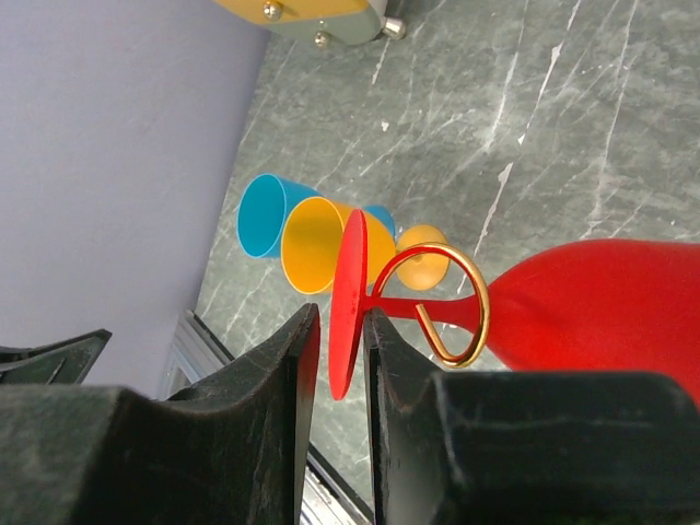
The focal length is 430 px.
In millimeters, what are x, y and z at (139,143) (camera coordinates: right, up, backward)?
(-352, 186, -687)

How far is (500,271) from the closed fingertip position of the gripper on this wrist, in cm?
31.1

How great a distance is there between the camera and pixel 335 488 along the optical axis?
55.6 cm

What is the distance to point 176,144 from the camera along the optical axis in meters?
0.73

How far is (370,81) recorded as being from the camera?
56.0 cm

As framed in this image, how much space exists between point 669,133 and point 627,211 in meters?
0.07

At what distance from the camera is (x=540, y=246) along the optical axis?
0.40 m

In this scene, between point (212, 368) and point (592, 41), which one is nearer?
point (592, 41)

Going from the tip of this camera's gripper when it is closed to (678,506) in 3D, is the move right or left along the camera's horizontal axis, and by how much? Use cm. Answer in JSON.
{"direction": "right", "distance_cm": 2.4}

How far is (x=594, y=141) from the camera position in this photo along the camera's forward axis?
1.229 feet

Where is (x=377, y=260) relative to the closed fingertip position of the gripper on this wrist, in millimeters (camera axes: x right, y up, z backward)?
(21, 16, -241)

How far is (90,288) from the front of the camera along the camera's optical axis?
722 mm

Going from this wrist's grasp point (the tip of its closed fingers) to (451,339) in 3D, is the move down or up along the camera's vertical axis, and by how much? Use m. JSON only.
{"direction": "down", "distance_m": 0.069}

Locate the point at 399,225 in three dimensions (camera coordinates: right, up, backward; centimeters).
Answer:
(4.9, 4.0, -51.3)

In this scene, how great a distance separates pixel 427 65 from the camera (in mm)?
501

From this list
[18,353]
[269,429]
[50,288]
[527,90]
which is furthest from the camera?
[50,288]

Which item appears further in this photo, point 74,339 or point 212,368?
point 212,368

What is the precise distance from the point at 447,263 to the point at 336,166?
22.3 centimetres

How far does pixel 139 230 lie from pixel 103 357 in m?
0.25

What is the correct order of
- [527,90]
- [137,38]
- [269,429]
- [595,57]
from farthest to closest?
[137,38]
[527,90]
[595,57]
[269,429]

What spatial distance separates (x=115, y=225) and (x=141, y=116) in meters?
0.18

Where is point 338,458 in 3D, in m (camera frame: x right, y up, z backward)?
(-0.026, -0.259, -0.557)

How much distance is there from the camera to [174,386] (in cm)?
87.0

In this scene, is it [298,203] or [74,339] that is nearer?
[298,203]

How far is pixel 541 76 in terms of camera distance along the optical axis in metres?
0.41

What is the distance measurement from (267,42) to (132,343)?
613 millimetres

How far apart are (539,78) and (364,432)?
1.438 feet
